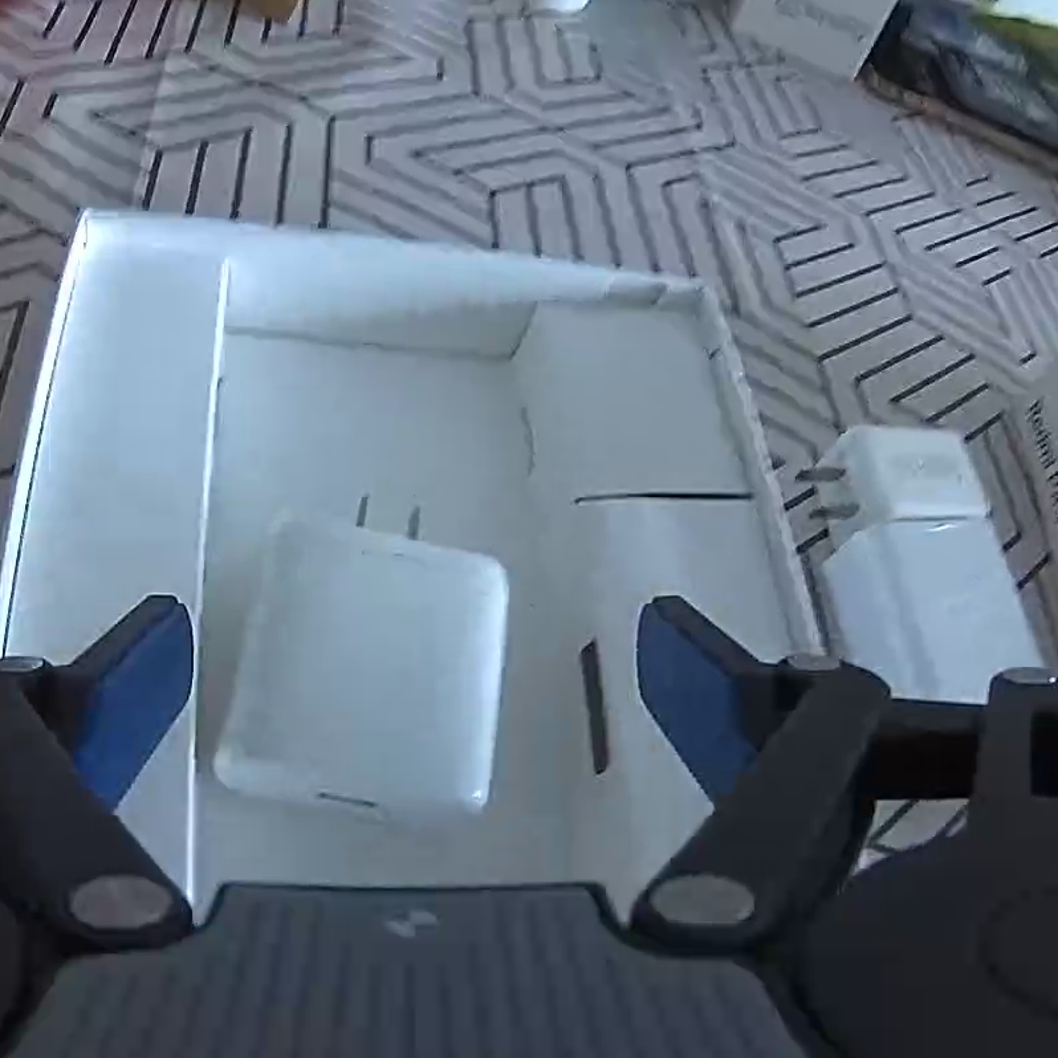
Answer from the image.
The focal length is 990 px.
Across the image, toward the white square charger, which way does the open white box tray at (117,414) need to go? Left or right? right
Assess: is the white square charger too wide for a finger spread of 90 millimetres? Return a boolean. false
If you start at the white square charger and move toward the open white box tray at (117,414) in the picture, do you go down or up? up
